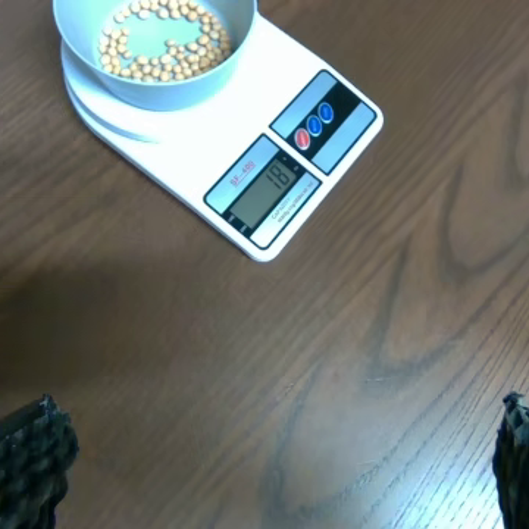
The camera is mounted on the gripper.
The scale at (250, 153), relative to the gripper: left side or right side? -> Left.
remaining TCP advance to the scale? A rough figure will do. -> Approx. 264 millimeters.
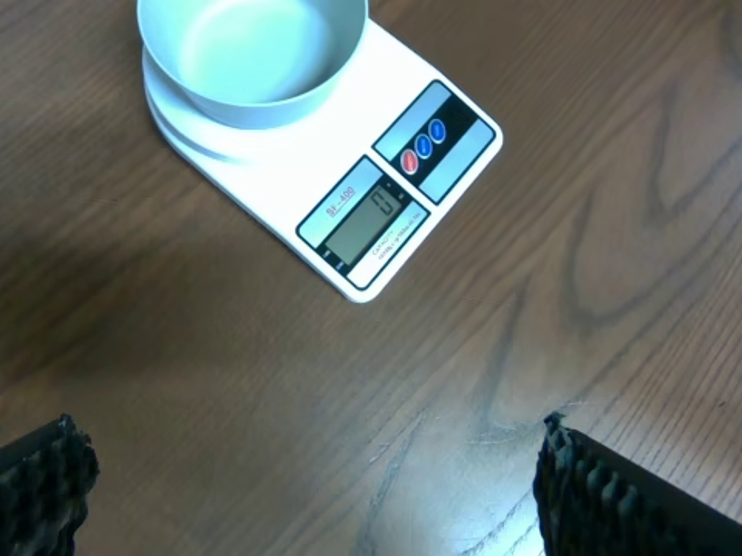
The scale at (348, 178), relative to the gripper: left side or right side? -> Right.
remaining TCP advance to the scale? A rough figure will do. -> Approx. 233 millimeters.
